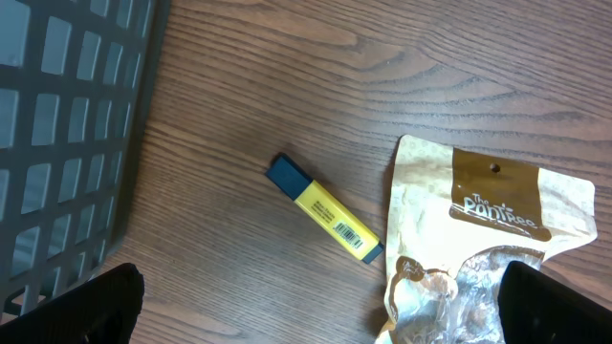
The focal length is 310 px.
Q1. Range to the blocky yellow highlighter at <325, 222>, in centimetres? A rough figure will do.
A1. approx. 25 centimetres

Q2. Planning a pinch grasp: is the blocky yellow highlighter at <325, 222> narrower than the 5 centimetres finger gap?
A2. yes

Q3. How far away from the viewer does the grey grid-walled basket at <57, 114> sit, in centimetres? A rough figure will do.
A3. approx. 15 centimetres

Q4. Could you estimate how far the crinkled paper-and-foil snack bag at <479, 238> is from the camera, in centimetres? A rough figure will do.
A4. approx. 23 centimetres

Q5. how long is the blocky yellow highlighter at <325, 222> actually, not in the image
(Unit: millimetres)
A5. approx. 116 millimetres

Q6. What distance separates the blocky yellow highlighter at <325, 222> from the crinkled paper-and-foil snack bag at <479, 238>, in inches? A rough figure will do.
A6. approx. 5 inches

